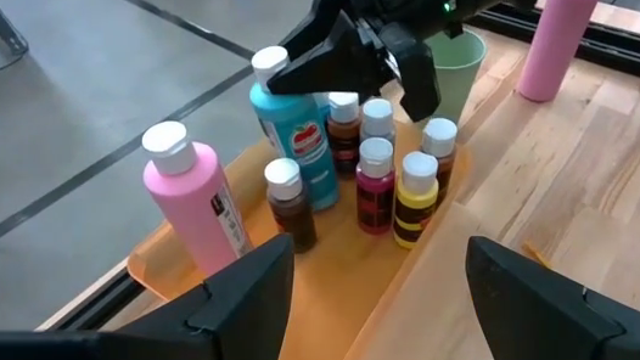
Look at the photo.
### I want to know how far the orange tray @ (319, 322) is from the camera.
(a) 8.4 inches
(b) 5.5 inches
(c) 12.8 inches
c

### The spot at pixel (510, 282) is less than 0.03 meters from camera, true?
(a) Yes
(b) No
b

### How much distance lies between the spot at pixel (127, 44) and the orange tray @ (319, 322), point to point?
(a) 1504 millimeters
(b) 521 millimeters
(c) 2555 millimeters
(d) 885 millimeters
c

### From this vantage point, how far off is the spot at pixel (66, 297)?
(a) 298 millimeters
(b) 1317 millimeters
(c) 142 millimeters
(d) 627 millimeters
b

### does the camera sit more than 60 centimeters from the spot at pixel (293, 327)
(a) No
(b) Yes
a

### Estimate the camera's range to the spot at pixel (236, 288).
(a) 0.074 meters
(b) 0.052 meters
a

